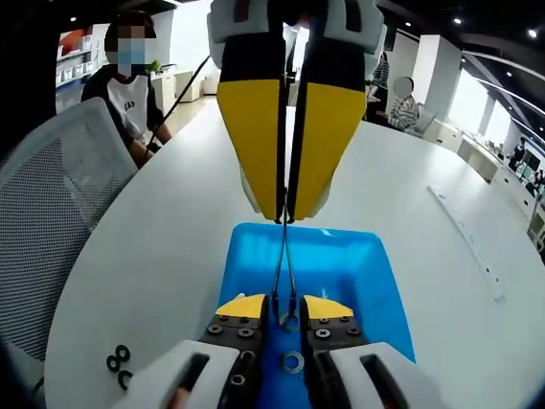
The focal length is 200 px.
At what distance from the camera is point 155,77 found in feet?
7.996

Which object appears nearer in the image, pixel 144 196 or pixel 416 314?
pixel 416 314

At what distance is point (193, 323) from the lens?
0.442ft

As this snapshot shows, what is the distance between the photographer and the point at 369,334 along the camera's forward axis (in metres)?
0.124

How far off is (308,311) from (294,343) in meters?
0.072

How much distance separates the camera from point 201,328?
0.133 m

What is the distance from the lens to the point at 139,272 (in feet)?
0.525

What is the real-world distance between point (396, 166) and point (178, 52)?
470.0cm

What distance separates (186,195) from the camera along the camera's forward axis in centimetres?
25.4

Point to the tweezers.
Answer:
[291, 283]

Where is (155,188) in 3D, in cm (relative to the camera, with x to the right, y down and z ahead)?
(-17.1, -2.4, 26.0)

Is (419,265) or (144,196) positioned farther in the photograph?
(144,196)

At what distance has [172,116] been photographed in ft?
9.446

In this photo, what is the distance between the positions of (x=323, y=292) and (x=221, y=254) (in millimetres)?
103

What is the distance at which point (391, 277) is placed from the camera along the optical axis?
0.405 feet

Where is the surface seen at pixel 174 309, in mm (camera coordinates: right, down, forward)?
(-84, 88, 140)

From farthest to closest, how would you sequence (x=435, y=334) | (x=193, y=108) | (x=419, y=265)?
(x=193, y=108), (x=419, y=265), (x=435, y=334)

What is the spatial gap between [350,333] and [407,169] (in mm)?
473
